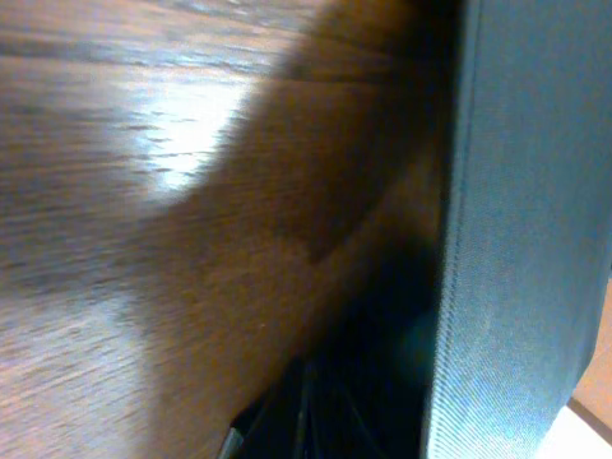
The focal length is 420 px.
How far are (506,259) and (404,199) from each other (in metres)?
0.04

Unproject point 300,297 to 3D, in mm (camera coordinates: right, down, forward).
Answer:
(-2, 20, 123)

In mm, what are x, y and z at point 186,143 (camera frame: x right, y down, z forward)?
(-18, -13, 63)

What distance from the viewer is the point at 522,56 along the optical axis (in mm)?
90

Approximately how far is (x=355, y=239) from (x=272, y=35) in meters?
0.07

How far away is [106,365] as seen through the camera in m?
0.08

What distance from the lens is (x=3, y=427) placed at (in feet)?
0.25

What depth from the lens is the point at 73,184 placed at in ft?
0.18

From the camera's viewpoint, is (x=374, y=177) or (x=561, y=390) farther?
(x=561, y=390)

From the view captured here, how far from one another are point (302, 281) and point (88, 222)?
6.7 cm

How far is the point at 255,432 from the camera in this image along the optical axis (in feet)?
0.20

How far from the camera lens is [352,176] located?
10.1 cm

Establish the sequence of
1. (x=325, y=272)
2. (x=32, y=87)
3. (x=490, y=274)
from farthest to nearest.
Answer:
(x=325, y=272)
(x=490, y=274)
(x=32, y=87)

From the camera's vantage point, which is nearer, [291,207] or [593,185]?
[291,207]

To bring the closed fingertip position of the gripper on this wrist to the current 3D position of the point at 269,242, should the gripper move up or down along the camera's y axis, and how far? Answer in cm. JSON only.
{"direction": "up", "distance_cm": 3.1}

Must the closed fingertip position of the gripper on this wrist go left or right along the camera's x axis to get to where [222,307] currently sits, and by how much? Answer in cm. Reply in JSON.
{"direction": "left", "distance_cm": 2.0}

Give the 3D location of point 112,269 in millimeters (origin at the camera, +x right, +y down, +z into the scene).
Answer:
(-32, 7, 70)

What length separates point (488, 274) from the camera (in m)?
0.10

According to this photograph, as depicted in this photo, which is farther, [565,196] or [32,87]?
[565,196]

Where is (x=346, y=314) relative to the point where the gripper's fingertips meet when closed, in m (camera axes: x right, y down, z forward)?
(0.015, -0.001, 0.065)

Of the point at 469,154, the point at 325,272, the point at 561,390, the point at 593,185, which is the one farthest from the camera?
the point at 561,390

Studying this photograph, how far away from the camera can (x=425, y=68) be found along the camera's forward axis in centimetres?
9.2

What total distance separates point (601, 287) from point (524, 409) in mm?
109

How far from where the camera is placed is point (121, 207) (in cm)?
6.3

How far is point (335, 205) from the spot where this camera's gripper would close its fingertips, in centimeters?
4.1

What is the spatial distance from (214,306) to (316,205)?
1.31 inches

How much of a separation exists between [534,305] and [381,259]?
0.05 meters
